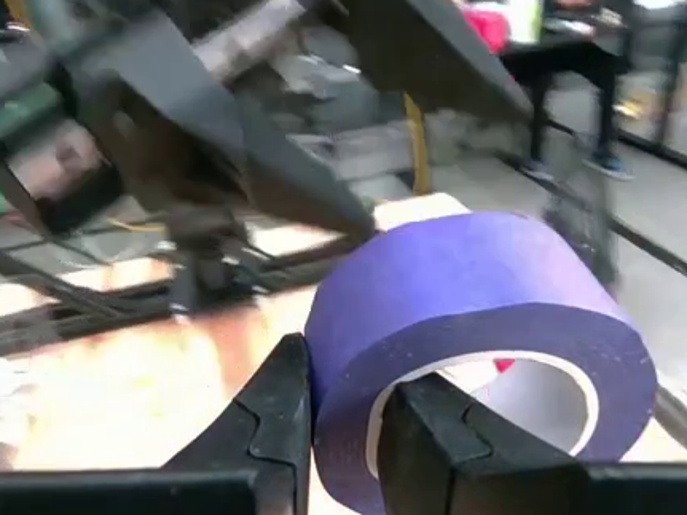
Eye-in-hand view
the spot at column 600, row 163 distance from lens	295.6 cm.
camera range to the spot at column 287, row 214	13.2 cm.
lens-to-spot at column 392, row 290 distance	8.2 cm.
